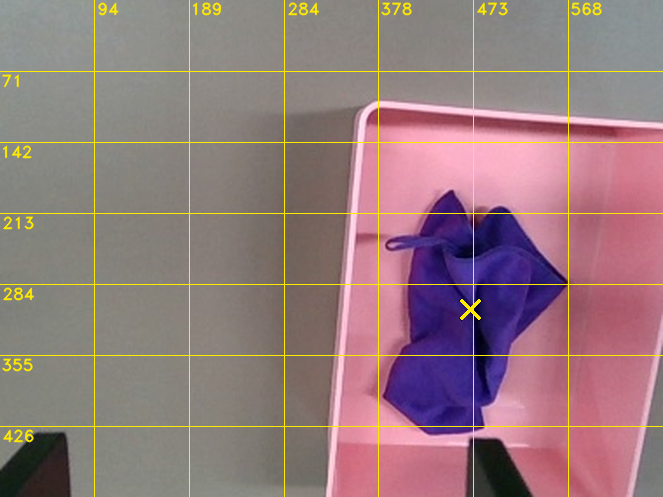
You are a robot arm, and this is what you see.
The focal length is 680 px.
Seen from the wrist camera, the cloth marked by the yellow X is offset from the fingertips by 135 mm right.
